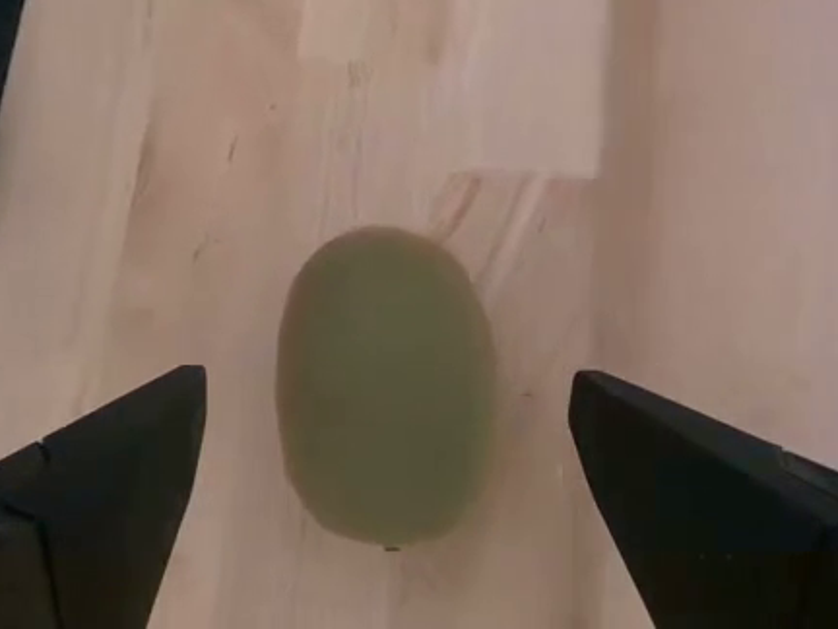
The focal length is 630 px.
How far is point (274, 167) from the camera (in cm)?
19.1
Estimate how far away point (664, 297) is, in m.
0.164
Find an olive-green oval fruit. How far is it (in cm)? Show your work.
Pixel: (386, 364)
Edge pixels: (386, 230), (386, 544)
Size in pixels = 544 - 230 = 314 px
Actual size: about 6.8 cm
Depth = focal length * actual size / size in pixels = 630 * 6.8 / 314 = 13.6 cm
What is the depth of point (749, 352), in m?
0.158
